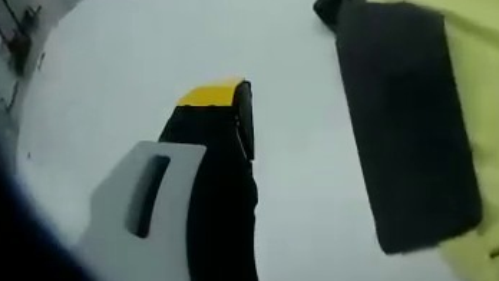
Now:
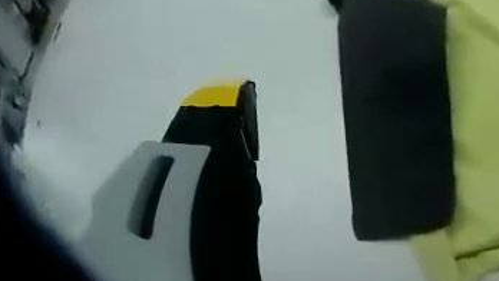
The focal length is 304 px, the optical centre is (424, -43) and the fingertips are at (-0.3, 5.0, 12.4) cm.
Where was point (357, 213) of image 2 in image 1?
[380, 226]
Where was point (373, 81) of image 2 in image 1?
[380, 92]
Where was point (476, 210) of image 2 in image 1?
out of view
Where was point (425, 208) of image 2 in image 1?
[451, 212]
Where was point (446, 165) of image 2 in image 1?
[467, 167]
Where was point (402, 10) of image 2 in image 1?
[400, 21]
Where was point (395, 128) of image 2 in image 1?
[408, 136]
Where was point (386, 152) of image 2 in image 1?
[403, 161]
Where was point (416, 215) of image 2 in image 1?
[443, 220]
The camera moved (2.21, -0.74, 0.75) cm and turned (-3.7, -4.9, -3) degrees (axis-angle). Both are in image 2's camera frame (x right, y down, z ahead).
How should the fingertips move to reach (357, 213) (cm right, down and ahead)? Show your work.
Match in image 1: (380, 226)
Lens distortion: too large to triangulate
Depth by eye ≈ 17.4 cm
Right of the camera ≈ -5.4 cm
Down from the camera ≈ 20.6 cm
From the fingertips = (right, down, depth) - fingertips = (-5.4, 20.6, 17.4) - (-0.3, 5.0, 12.4) = (-5.1, 15.6, 5.0) cm
If I closed now, would that point be between the fingertips? no
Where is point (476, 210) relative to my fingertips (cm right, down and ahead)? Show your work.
Match in image 1: out of view, so can't triangulate
Depth by eye ≈ 15.9 cm
Right of the camera ≈ 3.8 cm
Down from the camera ≈ 18.2 cm
From the fingertips = (right, down, depth) - fingertips = (3.8, 18.2, 15.9) - (-0.3, 5.0, 12.4) = (4.1, 13.2, 3.5) cm
If I closed now, would that point be between the fingertips? no
